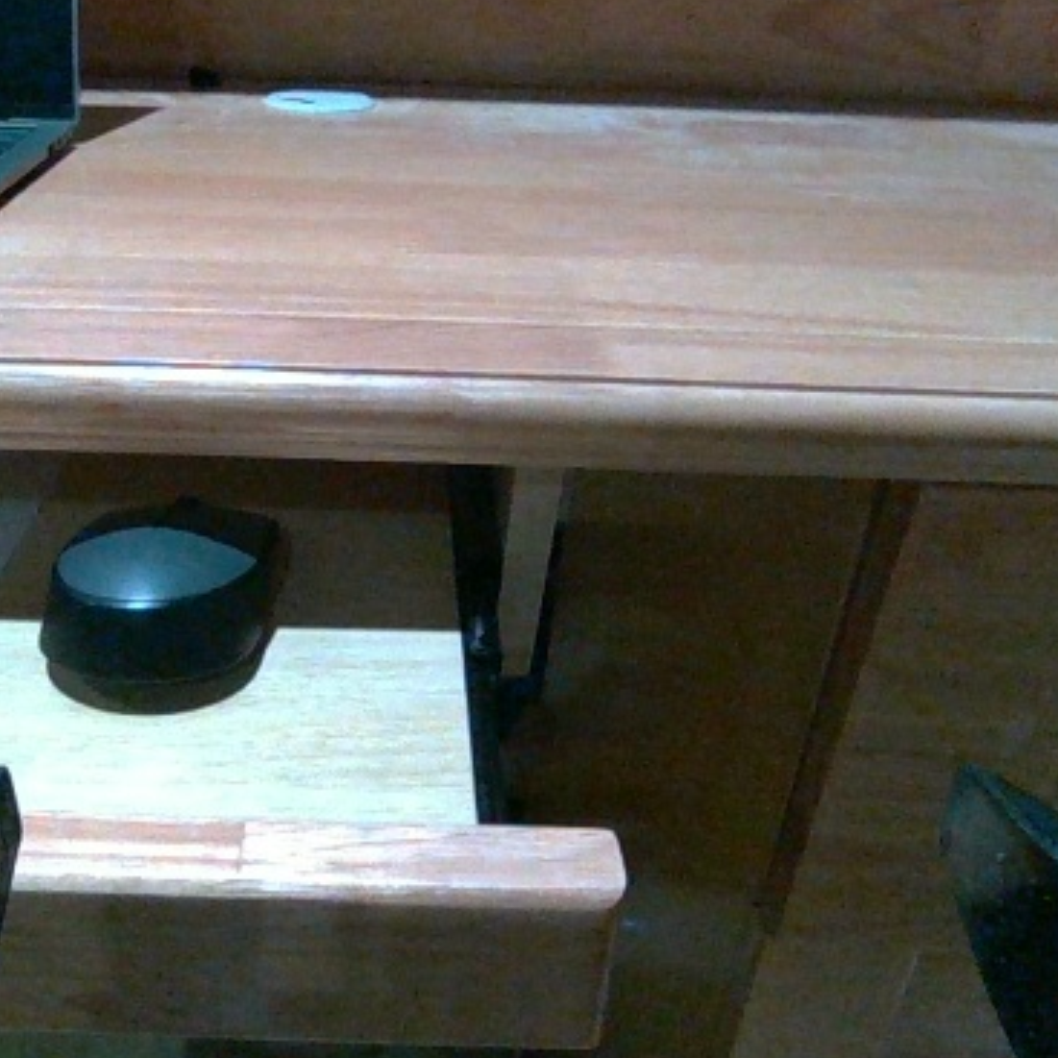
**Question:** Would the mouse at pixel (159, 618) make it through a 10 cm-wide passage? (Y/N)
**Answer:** Y.

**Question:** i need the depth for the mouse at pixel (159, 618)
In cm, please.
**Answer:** I'd estimate 29.5 cm.

